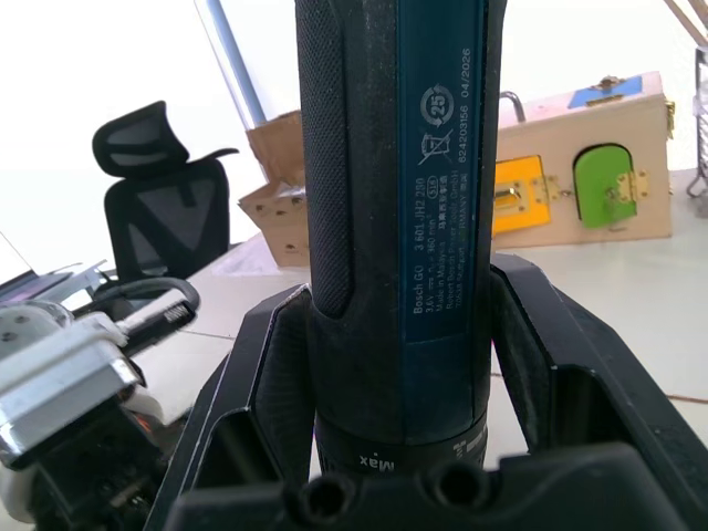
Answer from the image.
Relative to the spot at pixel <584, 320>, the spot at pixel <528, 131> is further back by 13 in.
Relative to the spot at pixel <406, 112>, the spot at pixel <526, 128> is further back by 13 in.
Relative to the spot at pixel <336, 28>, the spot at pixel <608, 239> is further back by 14 in.
